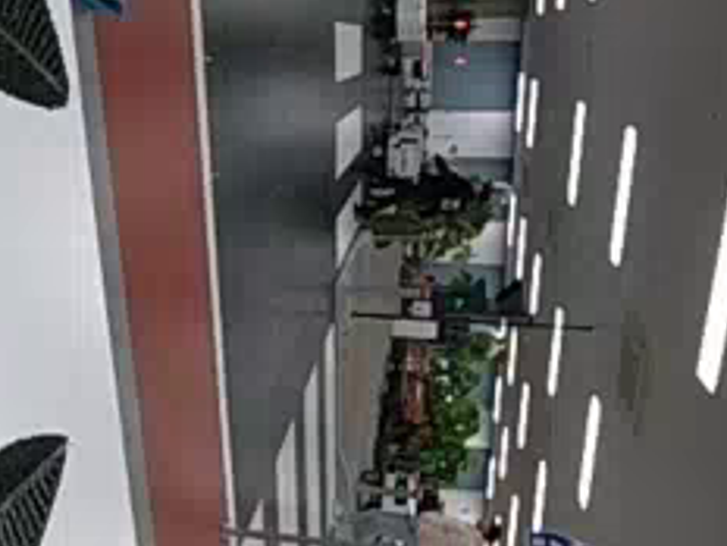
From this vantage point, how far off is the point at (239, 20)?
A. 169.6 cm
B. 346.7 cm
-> B
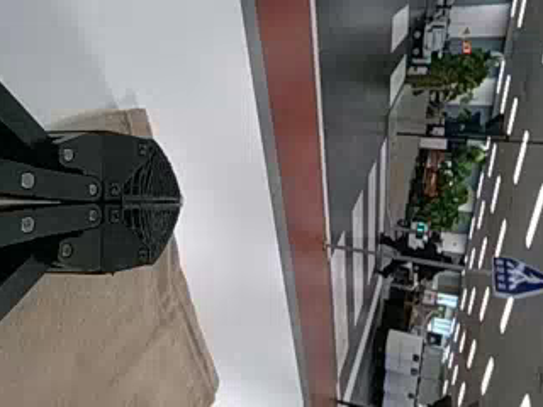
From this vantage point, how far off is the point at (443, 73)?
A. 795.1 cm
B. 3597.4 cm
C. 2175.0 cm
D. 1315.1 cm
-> A
